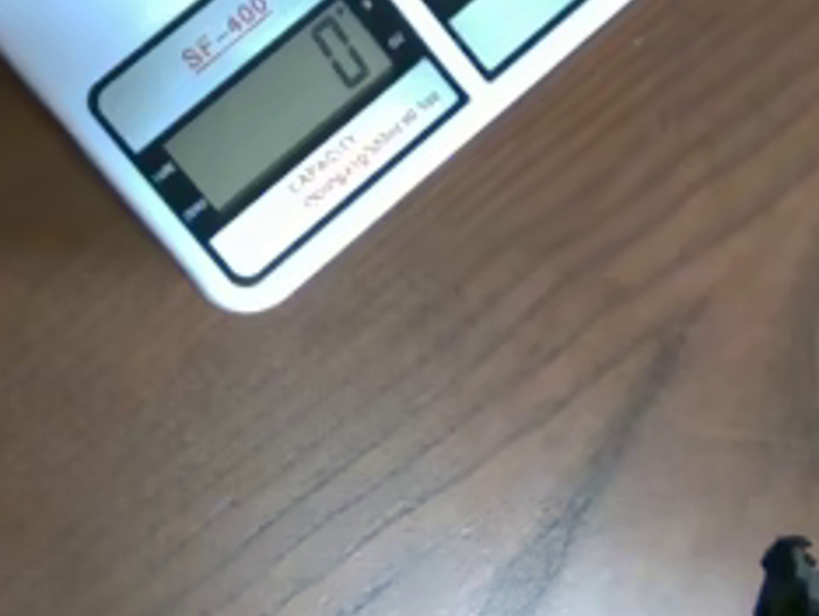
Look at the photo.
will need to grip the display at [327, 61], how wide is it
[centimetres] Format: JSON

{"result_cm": 1.9}

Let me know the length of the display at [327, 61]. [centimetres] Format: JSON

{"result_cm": 5.3}

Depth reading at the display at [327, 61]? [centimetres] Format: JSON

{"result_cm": 25.3}

